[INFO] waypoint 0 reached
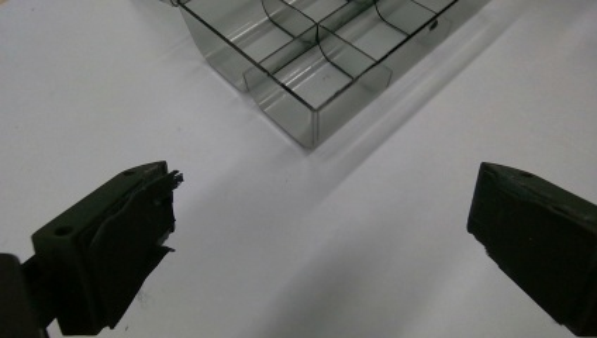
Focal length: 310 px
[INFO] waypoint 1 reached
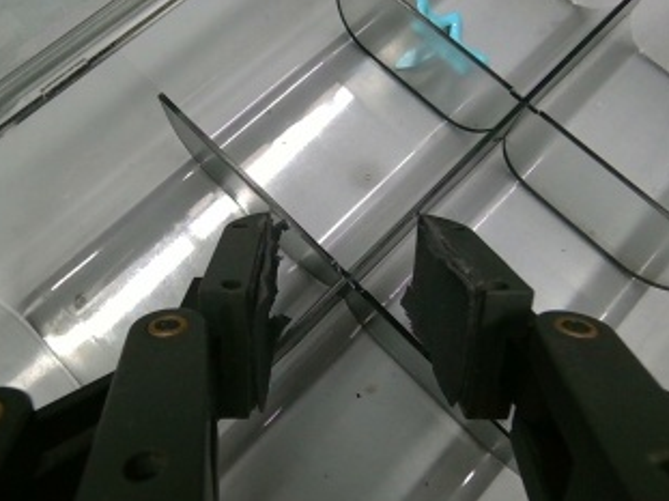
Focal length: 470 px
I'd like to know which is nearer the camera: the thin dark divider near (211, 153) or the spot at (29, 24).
thin dark divider near (211, 153)
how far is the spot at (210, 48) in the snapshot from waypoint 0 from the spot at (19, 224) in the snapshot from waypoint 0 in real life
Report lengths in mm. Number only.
151
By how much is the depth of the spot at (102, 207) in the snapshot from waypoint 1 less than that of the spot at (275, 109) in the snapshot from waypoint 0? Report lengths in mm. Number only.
77
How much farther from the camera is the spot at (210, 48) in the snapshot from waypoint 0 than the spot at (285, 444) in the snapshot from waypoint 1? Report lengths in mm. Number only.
88
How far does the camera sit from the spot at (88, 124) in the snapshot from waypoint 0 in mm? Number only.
202
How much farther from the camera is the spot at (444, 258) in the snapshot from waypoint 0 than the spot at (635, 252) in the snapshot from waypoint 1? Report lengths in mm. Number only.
29
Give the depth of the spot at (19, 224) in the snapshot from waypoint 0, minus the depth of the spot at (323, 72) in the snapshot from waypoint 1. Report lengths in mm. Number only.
35
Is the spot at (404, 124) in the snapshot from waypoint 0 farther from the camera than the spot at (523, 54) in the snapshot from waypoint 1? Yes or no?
Yes
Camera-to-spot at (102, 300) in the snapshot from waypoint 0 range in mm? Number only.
62
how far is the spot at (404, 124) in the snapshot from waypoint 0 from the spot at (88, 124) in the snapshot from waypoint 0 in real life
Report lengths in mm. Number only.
207
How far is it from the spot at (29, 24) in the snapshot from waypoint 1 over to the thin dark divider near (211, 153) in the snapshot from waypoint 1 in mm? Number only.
85
